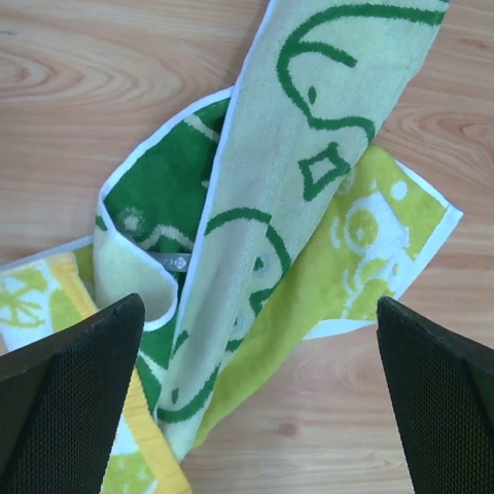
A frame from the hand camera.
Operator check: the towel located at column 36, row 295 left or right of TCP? left
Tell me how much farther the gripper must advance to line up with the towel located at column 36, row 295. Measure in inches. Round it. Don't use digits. two inches
